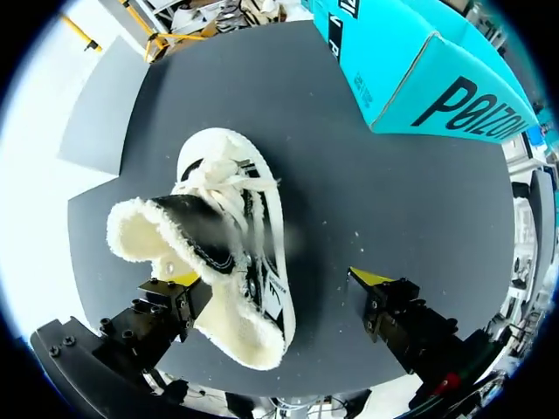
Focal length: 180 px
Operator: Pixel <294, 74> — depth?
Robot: Somewhere near 211 mm.
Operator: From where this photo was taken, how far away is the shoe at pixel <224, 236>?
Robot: 108 mm or so.
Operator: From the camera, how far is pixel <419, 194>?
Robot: Around 179 mm.
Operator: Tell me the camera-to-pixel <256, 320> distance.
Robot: The camera is 106 mm from pixel <256, 320>.
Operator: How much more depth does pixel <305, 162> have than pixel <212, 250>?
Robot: Pixel <305, 162> sits 110 mm further back.
